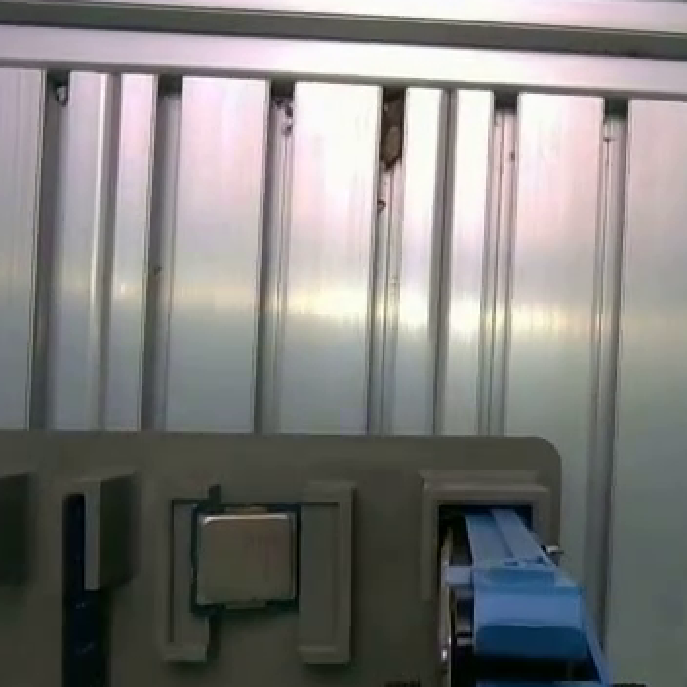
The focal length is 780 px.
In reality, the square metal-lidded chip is 3.2 cm wide.
